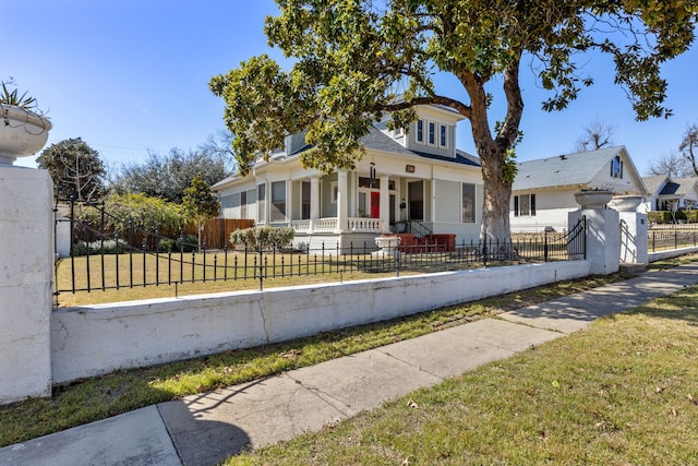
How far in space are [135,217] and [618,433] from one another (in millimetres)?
19278

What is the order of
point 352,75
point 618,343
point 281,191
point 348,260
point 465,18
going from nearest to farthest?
point 618,343 → point 465,18 → point 352,75 → point 348,260 → point 281,191

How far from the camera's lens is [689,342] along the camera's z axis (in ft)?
15.5

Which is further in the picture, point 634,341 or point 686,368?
point 634,341

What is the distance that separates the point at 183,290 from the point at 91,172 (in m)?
32.2

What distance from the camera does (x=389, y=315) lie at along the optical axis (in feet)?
19.6

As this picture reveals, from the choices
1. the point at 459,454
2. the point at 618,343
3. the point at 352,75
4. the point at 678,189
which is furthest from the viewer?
the point at 678,189

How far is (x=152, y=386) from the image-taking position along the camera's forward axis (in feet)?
11.5

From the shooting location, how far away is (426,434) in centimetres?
269

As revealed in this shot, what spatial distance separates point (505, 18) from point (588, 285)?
6.49 meters

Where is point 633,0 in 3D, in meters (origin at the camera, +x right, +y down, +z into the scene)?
(4.75, -3.89, 6.06)

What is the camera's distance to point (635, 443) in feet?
8.44

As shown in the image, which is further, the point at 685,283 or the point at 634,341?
the point at 685,283

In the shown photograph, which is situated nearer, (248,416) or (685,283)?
(248,416)

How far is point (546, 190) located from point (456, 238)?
14.9 metres

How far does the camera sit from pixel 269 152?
12344mm

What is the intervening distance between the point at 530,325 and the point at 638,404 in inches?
103

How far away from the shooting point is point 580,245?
10.4 meters

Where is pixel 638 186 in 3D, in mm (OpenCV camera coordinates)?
(26618, -4311, 33281)

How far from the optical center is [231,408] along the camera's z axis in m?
3.18

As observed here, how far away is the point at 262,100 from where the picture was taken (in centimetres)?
958

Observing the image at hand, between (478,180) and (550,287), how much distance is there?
13.0 meters

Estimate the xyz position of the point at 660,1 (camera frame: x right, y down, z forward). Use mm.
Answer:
(5167, -3837, 6008)
